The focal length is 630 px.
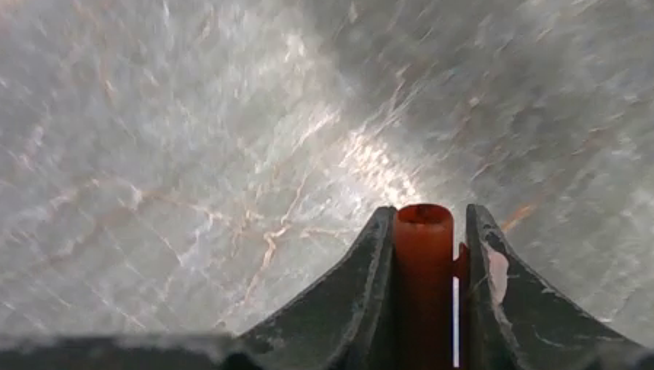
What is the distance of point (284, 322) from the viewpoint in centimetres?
8.7

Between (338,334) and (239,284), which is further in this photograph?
(239,284)

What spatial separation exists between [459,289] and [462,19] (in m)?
0.205

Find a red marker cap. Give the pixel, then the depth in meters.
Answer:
(426, 299), 0.111 meters

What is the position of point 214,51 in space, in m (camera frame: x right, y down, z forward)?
(-0.051, -0.062, 0.303)

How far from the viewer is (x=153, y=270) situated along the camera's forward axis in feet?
1.126

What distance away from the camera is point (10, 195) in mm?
333

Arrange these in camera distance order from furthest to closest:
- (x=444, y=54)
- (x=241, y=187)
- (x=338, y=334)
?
1. (x=241, y=187)
2. (x=444, y=54)
3. (x=338, y=334)

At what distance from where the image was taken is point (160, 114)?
0.315 meters

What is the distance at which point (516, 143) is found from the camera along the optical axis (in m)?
0.308

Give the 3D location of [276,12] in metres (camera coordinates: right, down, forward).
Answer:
(-0.023, -0.080, 0.295)

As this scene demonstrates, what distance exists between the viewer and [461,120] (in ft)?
1.004

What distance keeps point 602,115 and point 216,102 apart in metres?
0.191

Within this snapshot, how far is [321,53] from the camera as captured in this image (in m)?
0.300

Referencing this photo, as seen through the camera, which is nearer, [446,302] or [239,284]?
[446,302]

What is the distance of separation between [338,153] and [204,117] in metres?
0.066

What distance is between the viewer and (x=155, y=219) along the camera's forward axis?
0.333m

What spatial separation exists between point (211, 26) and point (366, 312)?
0.237 m
